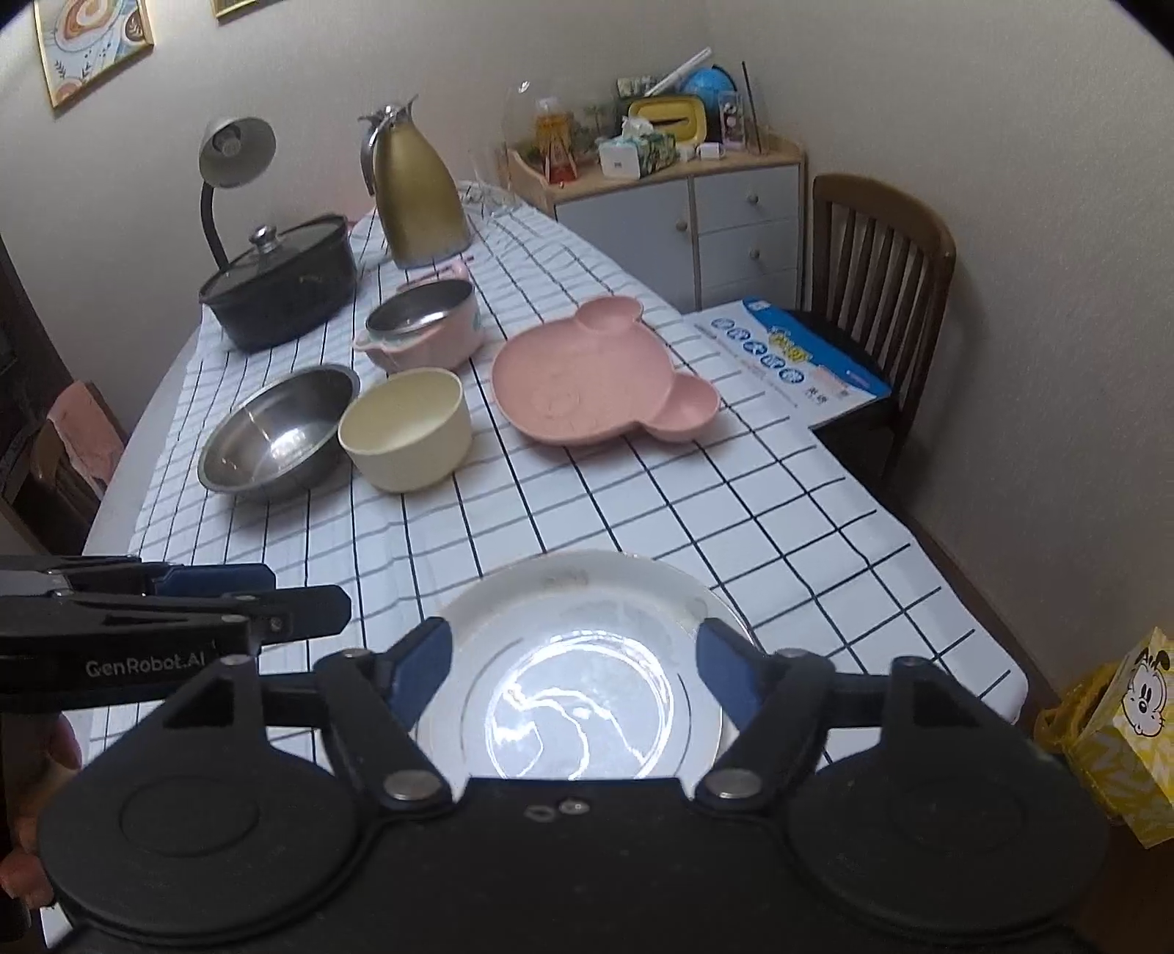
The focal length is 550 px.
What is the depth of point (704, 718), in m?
0.26
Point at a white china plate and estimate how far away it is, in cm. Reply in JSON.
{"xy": [580, 647], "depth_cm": 30.7}
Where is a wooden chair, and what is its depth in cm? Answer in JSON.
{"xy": [876, 241], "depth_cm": 87.0}
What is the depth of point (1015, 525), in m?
0.79
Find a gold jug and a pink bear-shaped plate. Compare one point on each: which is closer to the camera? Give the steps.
Gold jug: pixel (417, 194), depth ~ 72.5 cm
Pink bear-shaped plate: pixel (599, 383), depth ~ 48.5 cm
Depths: 48.5 < 72.5
Answer: pink bear-shaped plate
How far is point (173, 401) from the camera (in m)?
0.68
